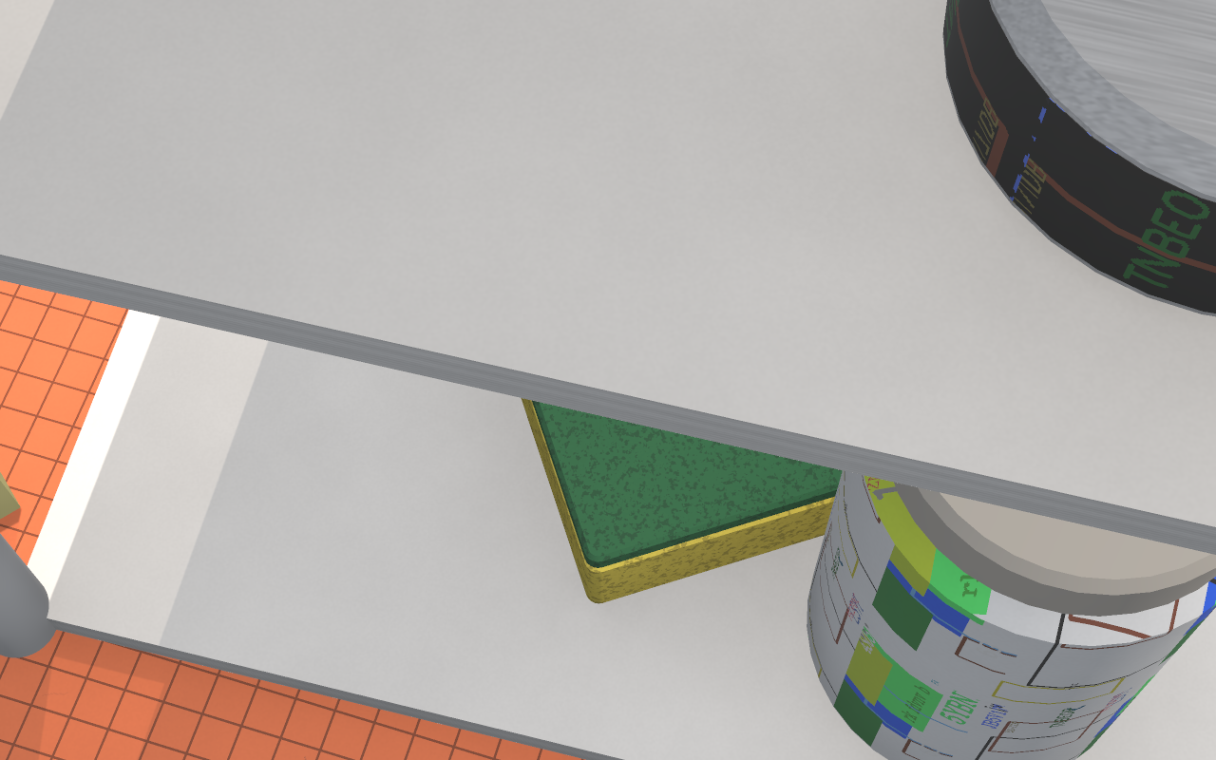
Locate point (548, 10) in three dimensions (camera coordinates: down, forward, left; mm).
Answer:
(-54, 282, 9)

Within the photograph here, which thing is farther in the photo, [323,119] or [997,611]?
[997,611]

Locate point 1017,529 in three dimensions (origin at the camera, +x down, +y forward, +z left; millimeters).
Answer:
(25, 316, -67)

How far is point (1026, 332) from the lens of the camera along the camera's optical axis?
0.259m

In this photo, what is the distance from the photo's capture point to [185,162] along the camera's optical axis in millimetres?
271

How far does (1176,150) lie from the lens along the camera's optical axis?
23.2 cm

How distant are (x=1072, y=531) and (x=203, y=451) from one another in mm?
229

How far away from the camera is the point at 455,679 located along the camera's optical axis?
17.34 inches

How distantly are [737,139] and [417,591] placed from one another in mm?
206

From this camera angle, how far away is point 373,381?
0.473 m

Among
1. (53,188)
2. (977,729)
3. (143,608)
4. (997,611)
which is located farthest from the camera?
(143,608)

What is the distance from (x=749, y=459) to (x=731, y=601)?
39mm

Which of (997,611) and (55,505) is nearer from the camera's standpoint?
(997,611)

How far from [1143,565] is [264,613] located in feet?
0.707

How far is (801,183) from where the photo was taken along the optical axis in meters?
0.269

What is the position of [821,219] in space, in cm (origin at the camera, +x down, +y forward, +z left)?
(-2.2, 26.6, -3.0)

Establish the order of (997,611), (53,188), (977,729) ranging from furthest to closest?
(977,729), (997,611), (53,188)

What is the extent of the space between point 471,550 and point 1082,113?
0.809 ft

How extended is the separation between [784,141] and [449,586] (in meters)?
0.206

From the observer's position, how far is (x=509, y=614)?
1.467 ft

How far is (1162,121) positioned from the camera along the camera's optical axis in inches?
9.13

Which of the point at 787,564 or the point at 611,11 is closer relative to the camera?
the point at 611,11

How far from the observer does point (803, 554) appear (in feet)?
1.487
